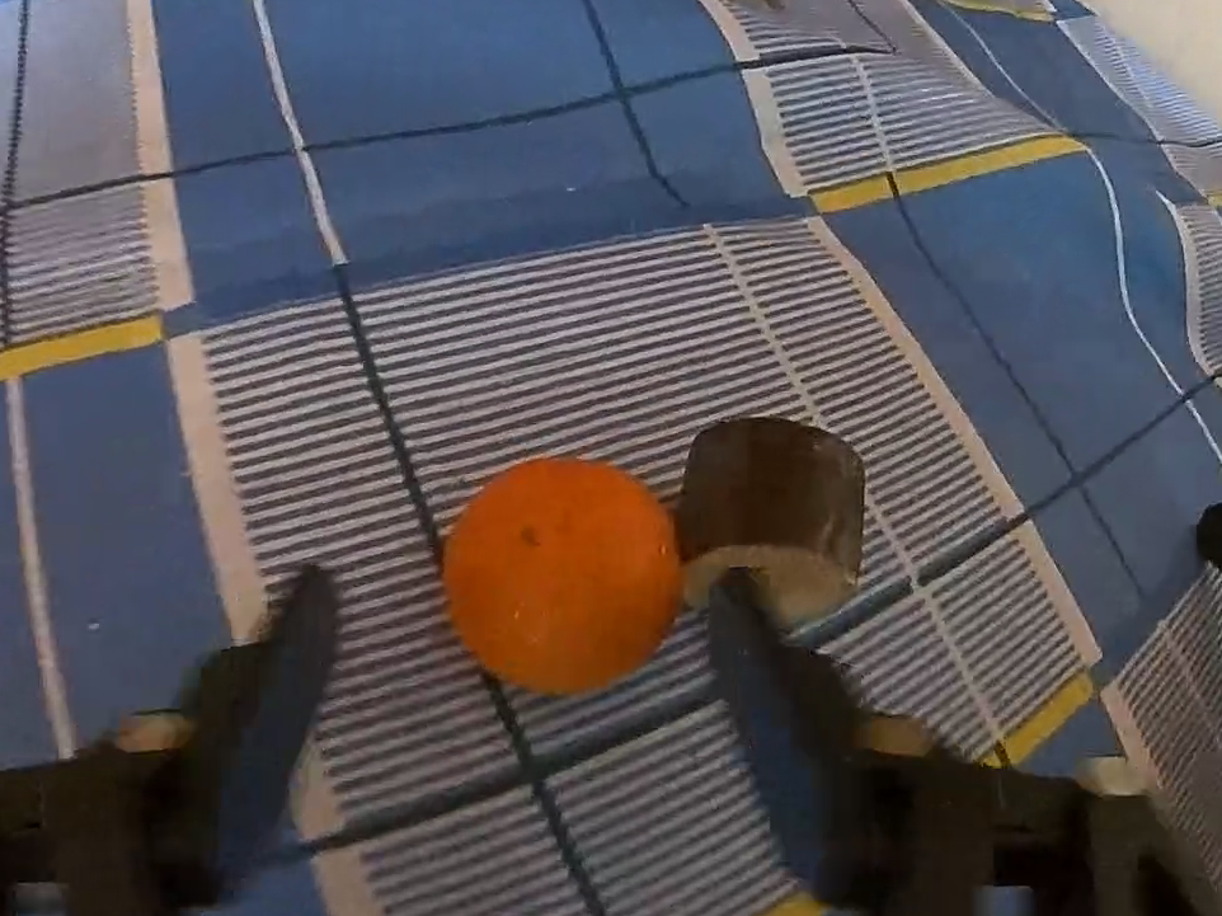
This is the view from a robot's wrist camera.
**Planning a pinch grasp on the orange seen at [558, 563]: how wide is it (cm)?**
approximately 3.8 cm

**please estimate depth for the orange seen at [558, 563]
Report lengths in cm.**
approximately 11.1 cm

